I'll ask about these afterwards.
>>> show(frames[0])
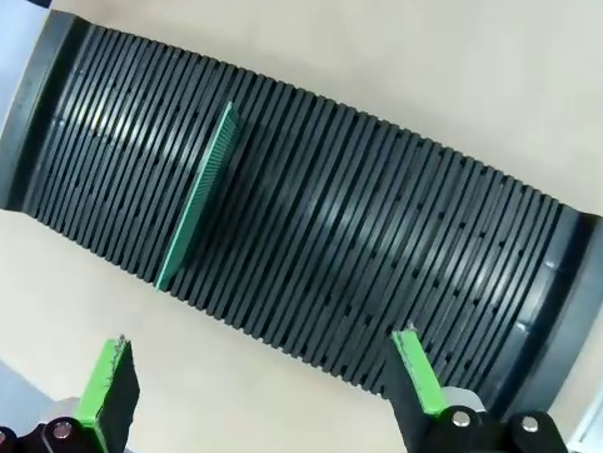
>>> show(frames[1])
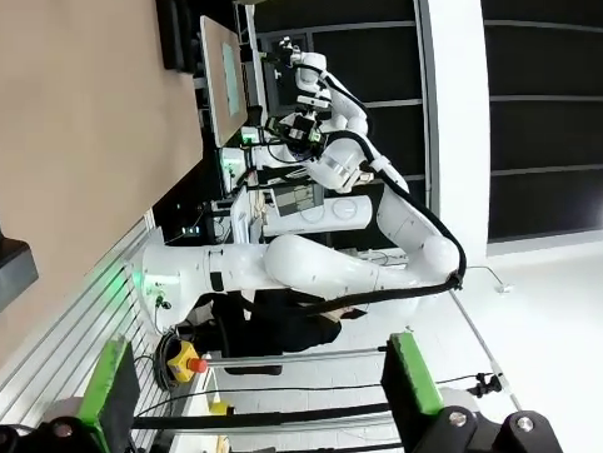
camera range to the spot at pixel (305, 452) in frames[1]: 1.478 meters
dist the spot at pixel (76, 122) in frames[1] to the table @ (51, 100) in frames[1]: 0.060 meters
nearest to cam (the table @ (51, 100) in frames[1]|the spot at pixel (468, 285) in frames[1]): the table @ (51, 100) in frames[1]
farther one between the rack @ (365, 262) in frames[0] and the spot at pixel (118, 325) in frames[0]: the spot at pixel (118, 325) in frames[0]
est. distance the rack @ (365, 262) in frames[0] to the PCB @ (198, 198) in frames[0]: 0.122 meters
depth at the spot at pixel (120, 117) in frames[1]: 0.597 meters
